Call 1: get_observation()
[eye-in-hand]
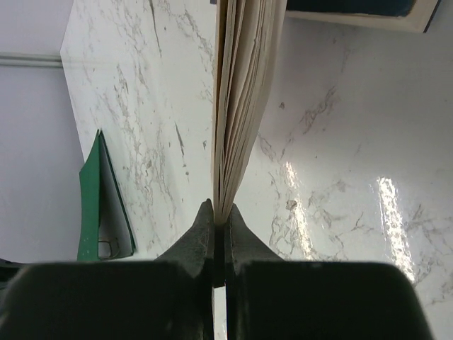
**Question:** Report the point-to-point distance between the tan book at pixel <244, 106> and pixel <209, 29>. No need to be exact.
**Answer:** Approx. 0.20 meters.

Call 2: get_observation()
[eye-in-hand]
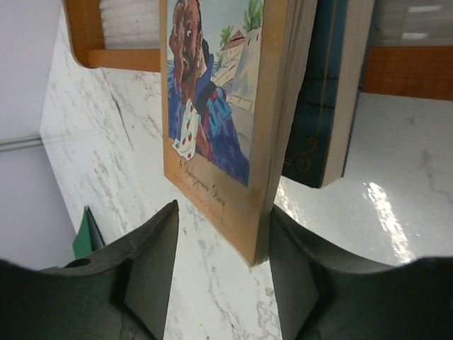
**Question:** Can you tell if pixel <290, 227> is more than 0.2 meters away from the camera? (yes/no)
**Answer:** No.

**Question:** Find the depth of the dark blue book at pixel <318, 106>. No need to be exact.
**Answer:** Approx. 0.12 meters.

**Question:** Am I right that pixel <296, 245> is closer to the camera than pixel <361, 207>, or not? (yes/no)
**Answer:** Yes.

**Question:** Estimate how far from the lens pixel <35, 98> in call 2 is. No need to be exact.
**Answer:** Approx. 0.67 meters.

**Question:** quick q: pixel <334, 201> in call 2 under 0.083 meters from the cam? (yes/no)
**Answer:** No.

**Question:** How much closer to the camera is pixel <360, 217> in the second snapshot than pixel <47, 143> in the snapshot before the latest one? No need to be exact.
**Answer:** 0.64 meters.

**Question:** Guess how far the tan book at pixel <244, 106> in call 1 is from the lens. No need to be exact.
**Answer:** Approx. 0.10 meters.

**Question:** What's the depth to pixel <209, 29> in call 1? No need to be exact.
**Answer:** Approx. 0.27 meters.

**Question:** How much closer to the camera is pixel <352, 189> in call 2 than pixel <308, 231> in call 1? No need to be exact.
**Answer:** 0.05 meters.

